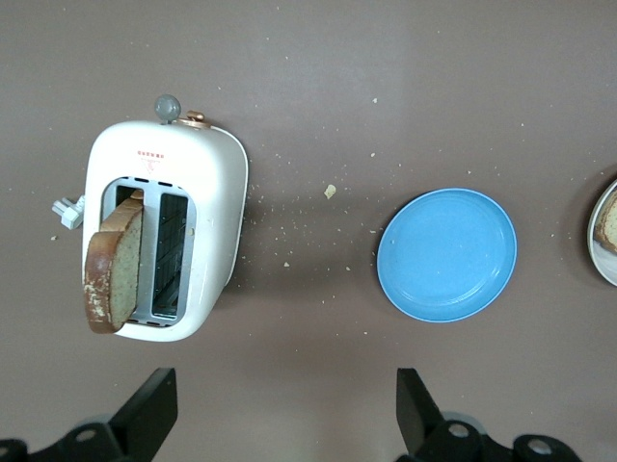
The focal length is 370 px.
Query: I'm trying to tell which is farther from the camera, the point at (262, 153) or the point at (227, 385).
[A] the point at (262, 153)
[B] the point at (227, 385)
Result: [B] the point at (227, 385)
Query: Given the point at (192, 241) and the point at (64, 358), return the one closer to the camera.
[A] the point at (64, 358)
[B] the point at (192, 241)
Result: [B] the point at (192, 241)
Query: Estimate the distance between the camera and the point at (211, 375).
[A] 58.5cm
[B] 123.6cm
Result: [A] 58.5cm
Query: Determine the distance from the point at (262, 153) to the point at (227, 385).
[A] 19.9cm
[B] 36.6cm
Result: [B] 36.6cm
